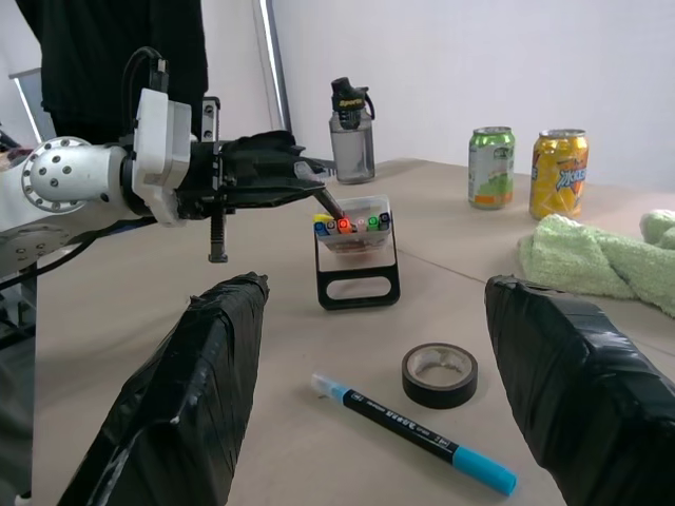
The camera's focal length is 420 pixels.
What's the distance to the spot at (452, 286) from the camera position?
About 16.0 inches
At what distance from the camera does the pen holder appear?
About 15.9 inches
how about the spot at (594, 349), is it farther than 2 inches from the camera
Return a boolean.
True
